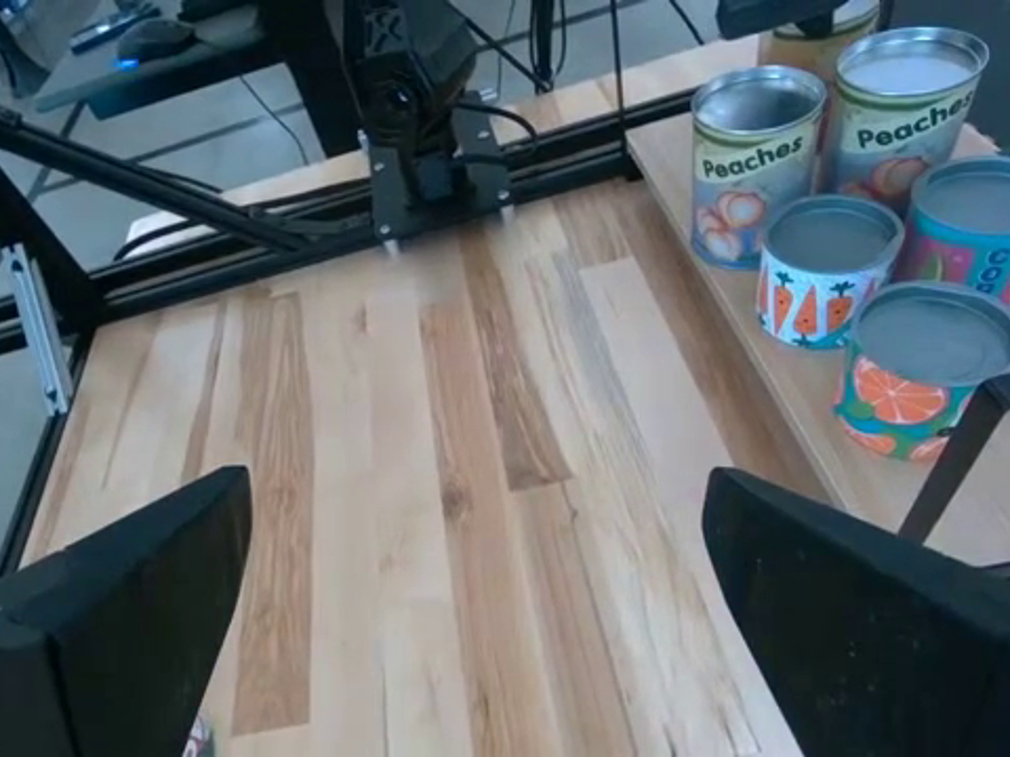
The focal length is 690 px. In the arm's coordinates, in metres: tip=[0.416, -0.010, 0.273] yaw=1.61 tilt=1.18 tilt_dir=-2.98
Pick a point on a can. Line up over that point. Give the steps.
Can: at (939, 337)
Where the gripper would land: below the picture
Error right in the picture ≈ 0.187 m
Error up in the picture ≈ 0.169 m
Picture right, in the arm's axes = (cos(yaw), sin(yaw)) = (cos(1.61), sin(1.61)) = (-0.039, 0.999)
Picture up, in the arm's axes = (-sin(yaw), cos(yaw)) = (-0.999, -0.039)
Move = error right × picture right + error up × picture up = 0.187 × (-0.039, 0.999) + 0.169 × (-0.999, -0.039) = (-0.176, 0.180) m
New position = tip + move = (0.416, -0.010) + (-0.176, 0.180) = (0.240, 0.170) m
Length of the move = √((-0.176)² + 0.180²) = 0.252 m
Lined up before the move (within 0.02 m)? 0.252 ≥ 0.02, so no
